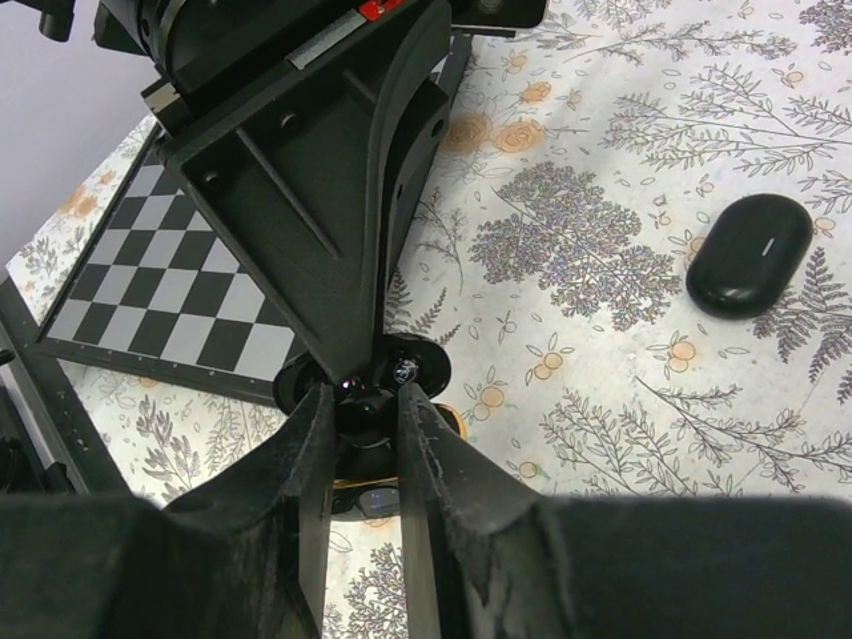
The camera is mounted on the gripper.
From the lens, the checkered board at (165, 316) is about 42.0 centimeters away.
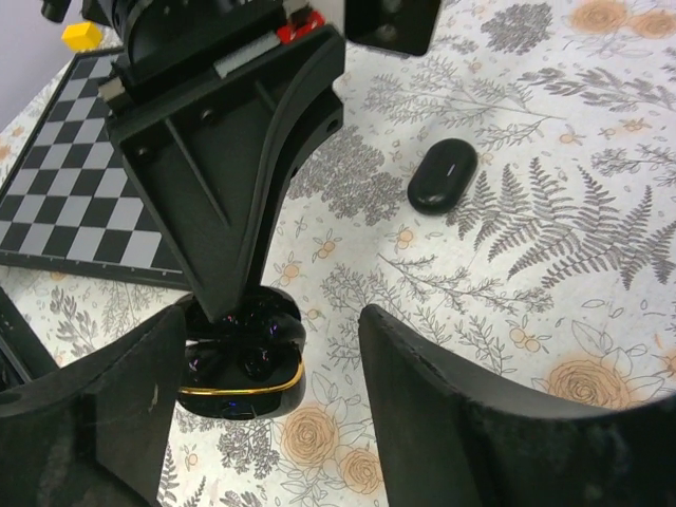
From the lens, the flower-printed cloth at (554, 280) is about 30.1 centimeters away.
